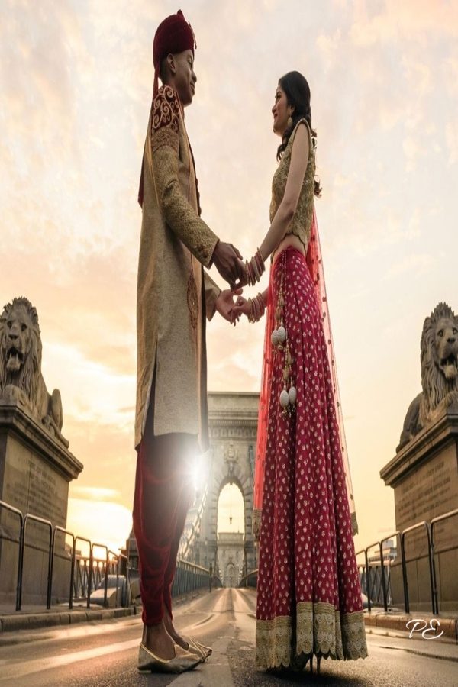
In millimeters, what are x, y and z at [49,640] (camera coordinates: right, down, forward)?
(-1021, 1688, 3959)

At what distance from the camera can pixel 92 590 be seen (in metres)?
12.0

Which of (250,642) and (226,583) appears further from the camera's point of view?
(226,583)

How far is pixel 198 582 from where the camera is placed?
76.8ft

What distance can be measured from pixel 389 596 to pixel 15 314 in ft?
24.9

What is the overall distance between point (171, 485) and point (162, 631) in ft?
1.58

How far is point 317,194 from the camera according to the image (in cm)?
315

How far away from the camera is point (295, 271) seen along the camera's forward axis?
2.83 m

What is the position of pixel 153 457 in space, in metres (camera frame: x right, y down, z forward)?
(-0.27, 0.41, 2.48)

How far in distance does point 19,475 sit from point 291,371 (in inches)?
286

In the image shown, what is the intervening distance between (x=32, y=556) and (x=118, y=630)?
14.3 ft

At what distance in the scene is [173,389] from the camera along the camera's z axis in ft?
8.28

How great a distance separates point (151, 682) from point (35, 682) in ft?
1.10

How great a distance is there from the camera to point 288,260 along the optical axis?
286 cm

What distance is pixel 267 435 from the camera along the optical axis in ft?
9.23

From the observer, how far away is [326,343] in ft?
9.80

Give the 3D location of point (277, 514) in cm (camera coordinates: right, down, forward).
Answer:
(18, 62, 254)

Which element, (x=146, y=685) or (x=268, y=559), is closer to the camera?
(x=146, y=685)

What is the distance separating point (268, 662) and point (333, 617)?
0.26 metres

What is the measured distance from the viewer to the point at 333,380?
311cm

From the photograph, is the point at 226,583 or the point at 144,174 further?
the point at 226,583

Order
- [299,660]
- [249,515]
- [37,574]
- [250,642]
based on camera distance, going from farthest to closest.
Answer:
[249,515]
[37,574]
[250,642]
[299,660]

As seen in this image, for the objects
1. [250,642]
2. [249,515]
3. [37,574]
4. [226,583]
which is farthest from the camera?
[226,583]
